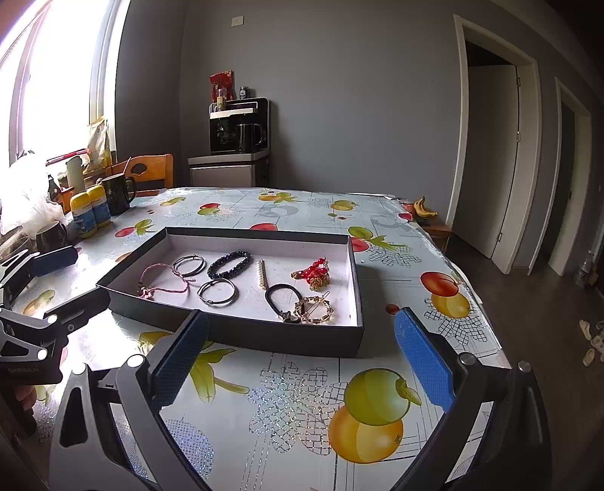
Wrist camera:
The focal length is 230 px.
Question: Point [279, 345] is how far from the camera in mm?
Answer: roughly 183 millimeters

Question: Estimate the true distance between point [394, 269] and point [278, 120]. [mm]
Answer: roughly 1326 millimeters

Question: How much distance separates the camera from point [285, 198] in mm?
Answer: roughly 607 millimeters

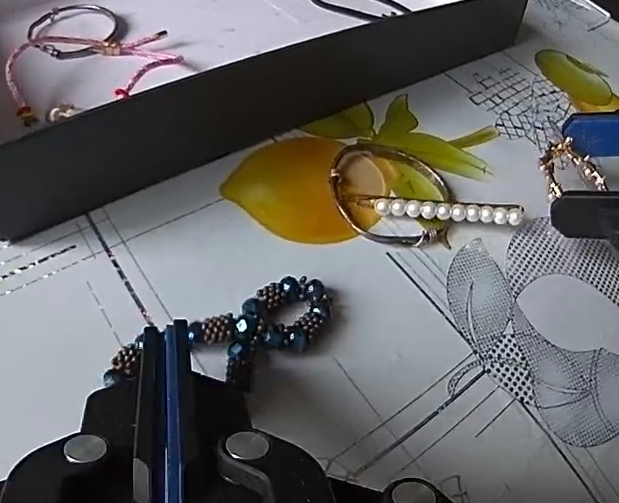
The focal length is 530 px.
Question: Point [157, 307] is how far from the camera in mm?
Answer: roughly 150 millimeters

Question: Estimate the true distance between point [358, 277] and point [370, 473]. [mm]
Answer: roughly 62 millimeters

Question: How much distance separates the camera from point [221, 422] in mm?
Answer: roughly 95 millimeters

